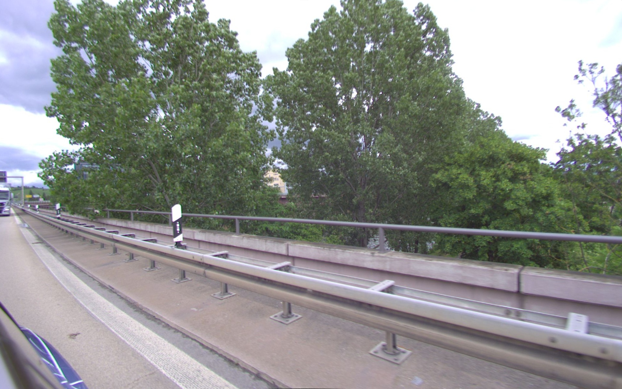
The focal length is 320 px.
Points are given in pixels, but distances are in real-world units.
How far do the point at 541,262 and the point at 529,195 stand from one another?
4791 millimetres

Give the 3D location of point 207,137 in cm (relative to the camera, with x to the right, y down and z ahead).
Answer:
(-445, -245, 1460)

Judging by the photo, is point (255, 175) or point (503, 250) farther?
point (503, 250)

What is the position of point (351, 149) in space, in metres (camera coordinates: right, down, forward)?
(3.31, -3.10, 23.39)

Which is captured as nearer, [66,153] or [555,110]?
[555,110]

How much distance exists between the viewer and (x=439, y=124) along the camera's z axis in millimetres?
21352

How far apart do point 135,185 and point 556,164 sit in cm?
3405

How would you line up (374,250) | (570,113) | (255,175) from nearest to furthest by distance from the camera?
(570,113) < (255,175) < (374,250)

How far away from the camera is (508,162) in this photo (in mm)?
19758

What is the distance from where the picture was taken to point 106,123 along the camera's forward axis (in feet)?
45.6

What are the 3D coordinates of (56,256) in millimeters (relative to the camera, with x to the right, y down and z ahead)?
(-6865, 1685, 8893)

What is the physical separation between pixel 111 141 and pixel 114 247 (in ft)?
15.1

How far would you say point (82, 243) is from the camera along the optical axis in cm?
1070

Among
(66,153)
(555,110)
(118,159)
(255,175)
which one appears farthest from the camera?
(255,175)

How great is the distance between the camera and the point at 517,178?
59.9 feet

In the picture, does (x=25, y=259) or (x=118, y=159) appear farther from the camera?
(x=118, y=159)

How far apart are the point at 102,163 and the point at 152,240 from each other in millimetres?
7604

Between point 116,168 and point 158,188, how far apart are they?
2.04 m

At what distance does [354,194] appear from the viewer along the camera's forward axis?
25989mm

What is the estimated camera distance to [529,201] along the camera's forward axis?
16.8 meters

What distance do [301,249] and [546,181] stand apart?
47.0 ft

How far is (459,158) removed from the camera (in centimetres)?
2093

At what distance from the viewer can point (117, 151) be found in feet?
45.0
